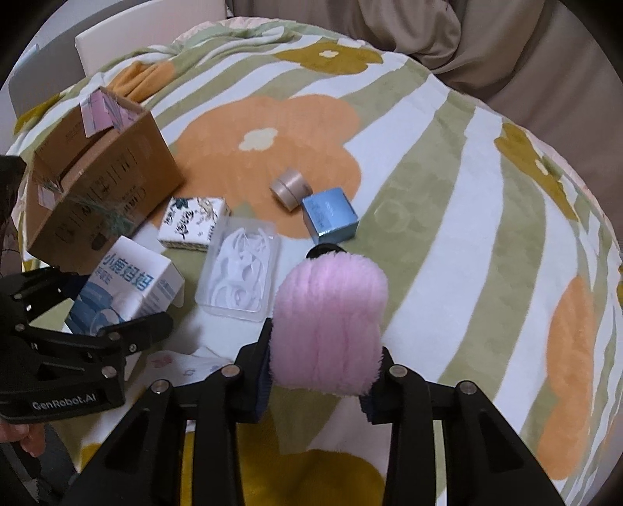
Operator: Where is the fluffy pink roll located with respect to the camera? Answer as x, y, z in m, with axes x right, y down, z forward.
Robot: (0.007, 0.012, 0.079)
